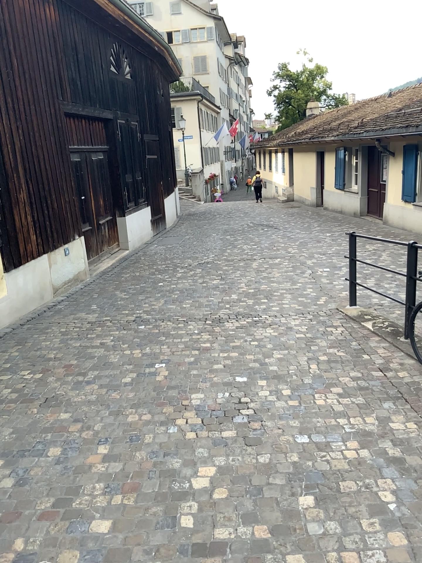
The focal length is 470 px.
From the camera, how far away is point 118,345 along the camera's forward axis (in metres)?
4.99

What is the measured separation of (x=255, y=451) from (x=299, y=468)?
0.31 metres

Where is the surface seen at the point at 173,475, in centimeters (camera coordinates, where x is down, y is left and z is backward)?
(115, 21, -269)

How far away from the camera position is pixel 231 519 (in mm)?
2305

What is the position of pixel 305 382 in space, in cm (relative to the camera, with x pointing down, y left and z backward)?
(88, -78, -384)

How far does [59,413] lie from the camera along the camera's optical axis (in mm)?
3539

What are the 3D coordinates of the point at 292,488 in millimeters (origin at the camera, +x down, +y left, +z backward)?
(1142, -441, -2514)

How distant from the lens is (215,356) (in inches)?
178

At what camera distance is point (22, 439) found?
3.19m

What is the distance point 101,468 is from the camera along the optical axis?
110 inches

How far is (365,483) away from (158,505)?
1106 mm

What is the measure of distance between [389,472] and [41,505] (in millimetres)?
1892

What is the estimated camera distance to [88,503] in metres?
2.48

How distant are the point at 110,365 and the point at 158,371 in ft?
1.74

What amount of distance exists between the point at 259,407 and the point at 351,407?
0.66 metres

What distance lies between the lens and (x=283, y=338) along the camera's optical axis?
490 centimetres

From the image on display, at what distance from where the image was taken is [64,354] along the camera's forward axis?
15.8ft
